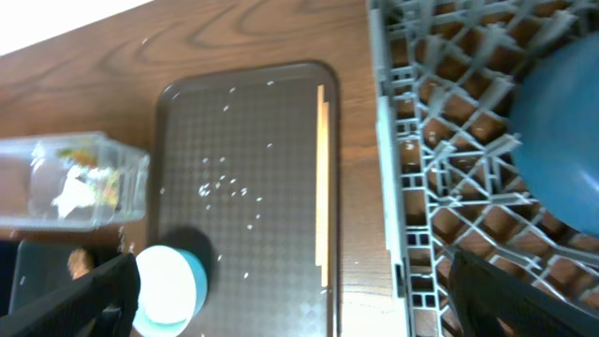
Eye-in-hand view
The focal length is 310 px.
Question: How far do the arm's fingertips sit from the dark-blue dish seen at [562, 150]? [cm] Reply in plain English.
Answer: About 27.1 cm from the dark-blue dish seen at [562, 150].

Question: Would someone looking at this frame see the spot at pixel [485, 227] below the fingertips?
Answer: No.

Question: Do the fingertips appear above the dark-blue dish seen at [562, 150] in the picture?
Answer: No.

